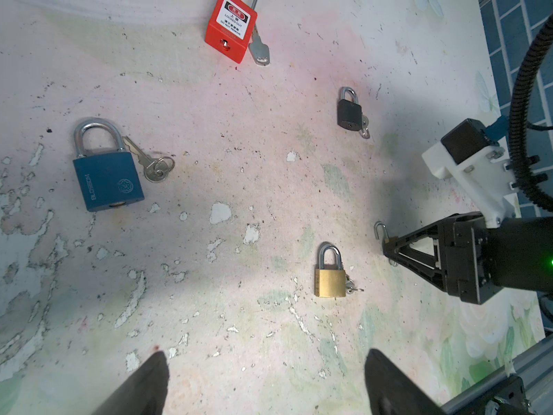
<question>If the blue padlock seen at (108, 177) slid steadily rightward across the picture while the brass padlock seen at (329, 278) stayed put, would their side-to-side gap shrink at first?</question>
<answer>yes</answer>
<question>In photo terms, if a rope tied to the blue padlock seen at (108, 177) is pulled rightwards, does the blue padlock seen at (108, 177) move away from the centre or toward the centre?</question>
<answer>toward the centre</answer>
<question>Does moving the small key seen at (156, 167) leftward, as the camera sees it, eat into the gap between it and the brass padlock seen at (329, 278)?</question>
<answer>no</answer>
